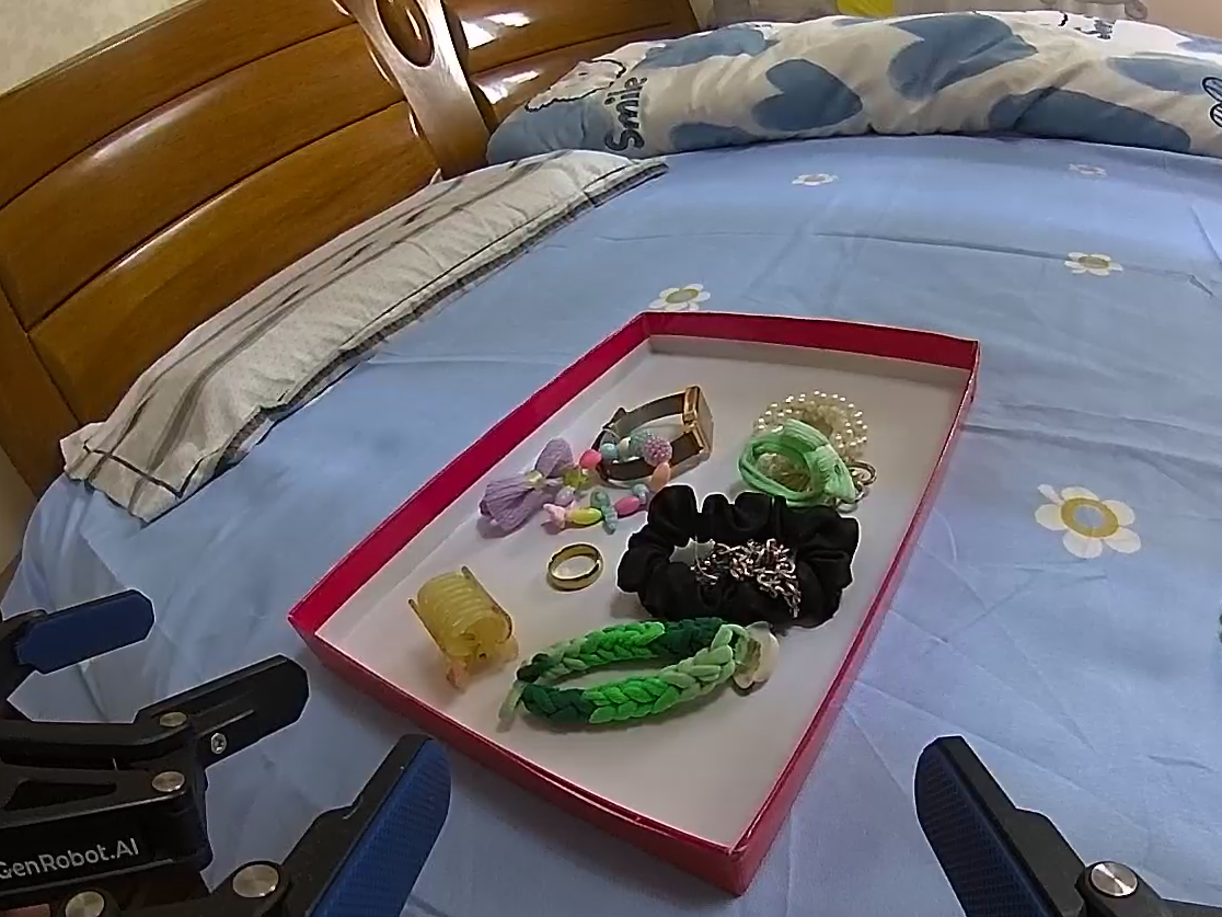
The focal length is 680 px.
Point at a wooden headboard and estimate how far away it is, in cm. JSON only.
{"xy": [379, 95], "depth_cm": 83.0}
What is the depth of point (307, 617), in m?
0.256
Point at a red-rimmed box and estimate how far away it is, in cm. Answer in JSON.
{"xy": [702, 788], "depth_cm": 19.4}
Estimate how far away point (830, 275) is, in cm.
45.7
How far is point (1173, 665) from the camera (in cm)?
18.2
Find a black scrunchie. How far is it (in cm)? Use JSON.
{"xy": [823, 540], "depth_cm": 23.8}
